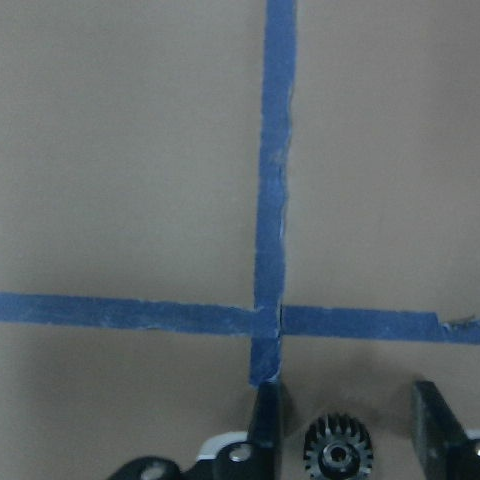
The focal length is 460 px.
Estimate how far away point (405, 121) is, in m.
0.146
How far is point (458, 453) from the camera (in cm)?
11.2
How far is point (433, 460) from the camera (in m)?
0.130
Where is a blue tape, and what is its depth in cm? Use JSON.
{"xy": [6, 307], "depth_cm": 15.2}
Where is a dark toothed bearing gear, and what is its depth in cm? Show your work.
Location: (338, 449)
Edges: (304, 447), (371, 447)
Size in pixels = 371 - 304 = 67 px
Physical size ≈ 2.1 cm
Distance = focal length × physical size / size in pixels = 460 × 2.1 / 67 = 14.4 cm
